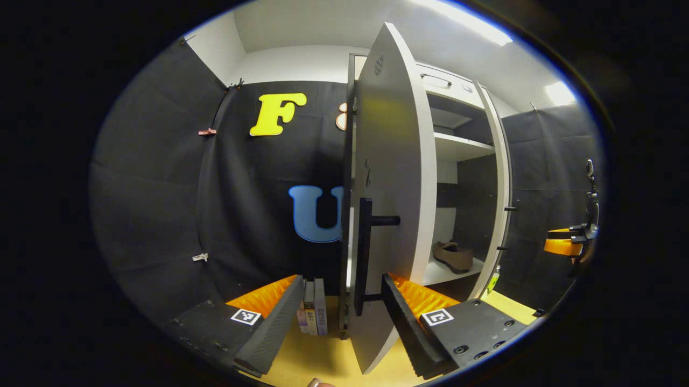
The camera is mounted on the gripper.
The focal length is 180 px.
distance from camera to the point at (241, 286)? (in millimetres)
Its depth is about 724 millimetres.

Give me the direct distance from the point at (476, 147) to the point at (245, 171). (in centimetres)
100.8 centimetres

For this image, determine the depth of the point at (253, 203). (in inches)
30.8 inches.

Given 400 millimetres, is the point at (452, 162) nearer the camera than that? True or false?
False

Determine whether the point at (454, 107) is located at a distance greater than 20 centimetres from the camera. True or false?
True

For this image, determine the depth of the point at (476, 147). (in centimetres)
It's about 42.9 centimetres away.

